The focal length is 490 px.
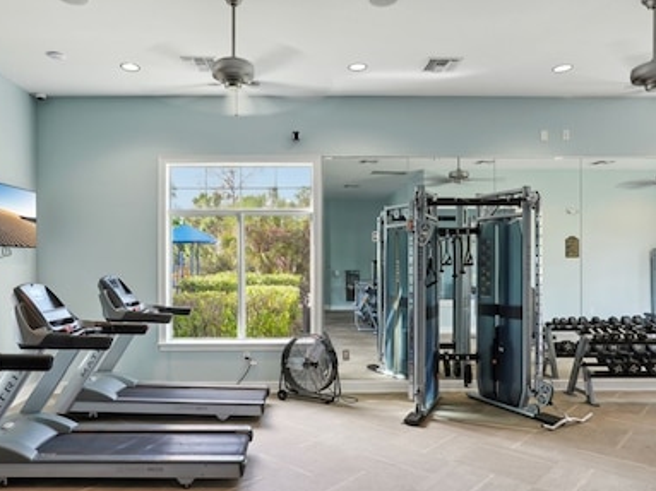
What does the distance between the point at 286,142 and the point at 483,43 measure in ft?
7.32

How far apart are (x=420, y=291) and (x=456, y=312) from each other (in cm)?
112

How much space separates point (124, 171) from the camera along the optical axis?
537 centimetres

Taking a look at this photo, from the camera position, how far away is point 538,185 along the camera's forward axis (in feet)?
19.1

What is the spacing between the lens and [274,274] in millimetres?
5635

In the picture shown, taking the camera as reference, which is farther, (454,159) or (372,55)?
(454,159)

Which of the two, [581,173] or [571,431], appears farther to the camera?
[581,173]

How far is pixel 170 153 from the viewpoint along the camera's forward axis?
213 inches

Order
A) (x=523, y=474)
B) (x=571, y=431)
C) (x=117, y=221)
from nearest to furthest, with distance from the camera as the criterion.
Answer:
(x=523, y=474) < (x=571, y=431) < (x=117, y=221)

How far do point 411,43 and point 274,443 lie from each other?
3498 mm

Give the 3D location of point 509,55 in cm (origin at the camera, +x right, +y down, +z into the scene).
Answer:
(161, -170, 451)

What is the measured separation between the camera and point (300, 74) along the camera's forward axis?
4.84m

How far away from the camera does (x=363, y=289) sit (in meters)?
6.46

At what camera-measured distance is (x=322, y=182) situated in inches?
218

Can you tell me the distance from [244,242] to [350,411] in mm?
2191

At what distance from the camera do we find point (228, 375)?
540cm

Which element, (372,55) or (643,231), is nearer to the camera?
(372,55)

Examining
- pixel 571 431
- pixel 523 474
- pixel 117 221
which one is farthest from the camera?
pixel 117 221

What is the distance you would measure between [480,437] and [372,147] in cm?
315

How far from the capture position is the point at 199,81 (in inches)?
194

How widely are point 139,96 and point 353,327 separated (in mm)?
3691

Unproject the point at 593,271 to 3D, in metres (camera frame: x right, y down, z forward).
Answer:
(3.05, 0.30, 5.84)

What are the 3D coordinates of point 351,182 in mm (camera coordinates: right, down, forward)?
(264, -736, 5762)
